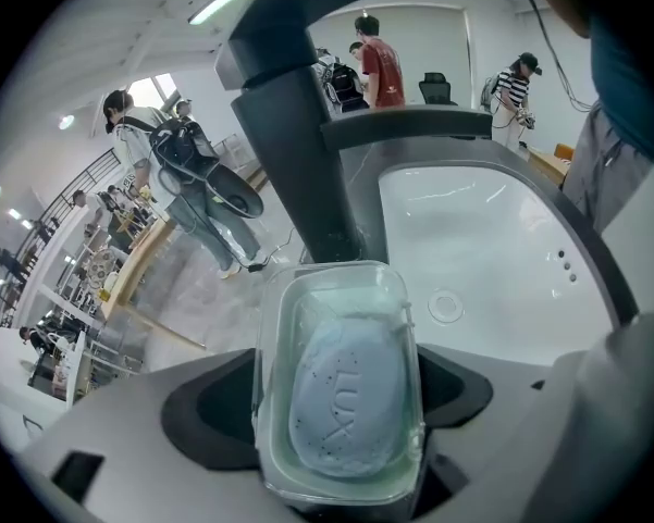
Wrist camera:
> Please report the distance between the lens and the spot at (479, 223). Use centimeters. Roughly is fine.
27
> How far into the scene is the sink basin near (470, 235), counting from the camera (centimeters)? Roughly is fine.
27
> Need depth of the spot at (234, 147) from the camera. Use centimeters. Roughly is fine.
293
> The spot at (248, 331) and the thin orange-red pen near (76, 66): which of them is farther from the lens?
Not found
